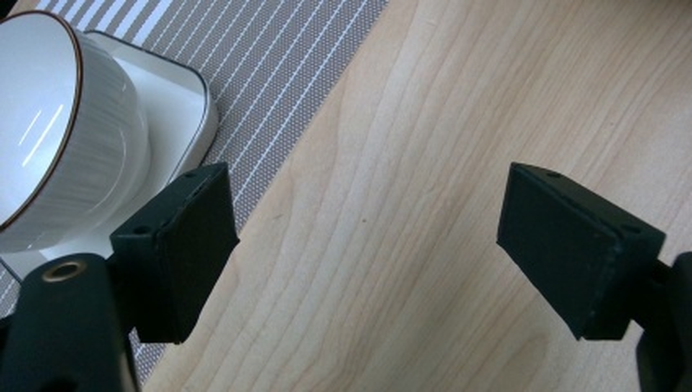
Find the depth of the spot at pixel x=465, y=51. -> about 16.8 cm
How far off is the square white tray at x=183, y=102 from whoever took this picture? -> about 20.9 cm
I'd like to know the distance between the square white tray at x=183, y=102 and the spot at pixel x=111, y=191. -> about 6.9 cm
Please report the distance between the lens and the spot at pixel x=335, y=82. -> about 18.6 cm
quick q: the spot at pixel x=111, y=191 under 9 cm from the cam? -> no
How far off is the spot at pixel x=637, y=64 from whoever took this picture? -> about 14.3 cm
